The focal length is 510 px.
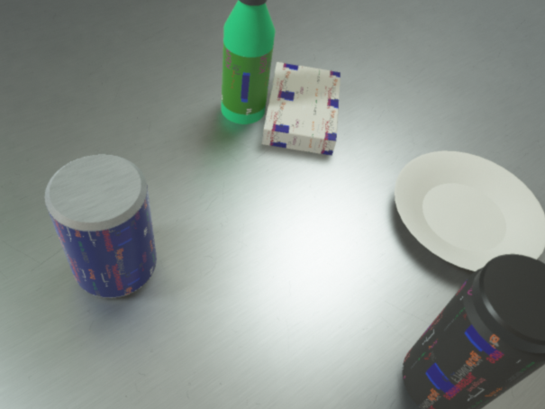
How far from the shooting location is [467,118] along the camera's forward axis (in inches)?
25.42

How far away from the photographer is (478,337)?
0.313 m

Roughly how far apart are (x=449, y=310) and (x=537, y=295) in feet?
0.185

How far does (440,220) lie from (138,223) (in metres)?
0.314

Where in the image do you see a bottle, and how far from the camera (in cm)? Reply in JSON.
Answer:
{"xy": [247, 57], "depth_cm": 52.2}

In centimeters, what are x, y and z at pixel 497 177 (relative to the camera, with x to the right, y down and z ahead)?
(25.0, -2.9, 56.5)

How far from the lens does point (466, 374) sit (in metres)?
0.340

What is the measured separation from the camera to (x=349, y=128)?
24.04 inches

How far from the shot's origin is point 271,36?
1.703 feet

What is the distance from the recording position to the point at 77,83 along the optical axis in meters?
0.609

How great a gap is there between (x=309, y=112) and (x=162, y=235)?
0.223m

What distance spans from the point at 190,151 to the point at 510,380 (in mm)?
377

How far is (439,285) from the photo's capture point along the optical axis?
1.598 feet

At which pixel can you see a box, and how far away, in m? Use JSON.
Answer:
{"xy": [303, 109], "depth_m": 0.586}

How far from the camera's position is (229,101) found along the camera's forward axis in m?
0.576

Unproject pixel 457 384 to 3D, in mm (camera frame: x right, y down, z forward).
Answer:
(128, 125, 354)

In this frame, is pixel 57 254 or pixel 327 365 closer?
pixel 327 365

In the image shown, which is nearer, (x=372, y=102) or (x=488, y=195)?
(x=488, y=195)

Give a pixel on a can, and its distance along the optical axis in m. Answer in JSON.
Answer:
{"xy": [104, 223], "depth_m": 0.360}

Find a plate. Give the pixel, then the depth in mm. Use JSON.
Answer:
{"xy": [468, 209], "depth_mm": 545}

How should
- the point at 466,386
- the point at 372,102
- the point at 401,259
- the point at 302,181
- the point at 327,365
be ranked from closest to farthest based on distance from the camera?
the point at 466,386 < the point at 327,365 < the point at 401,259 < the point at 302,181 < the point at 372,102
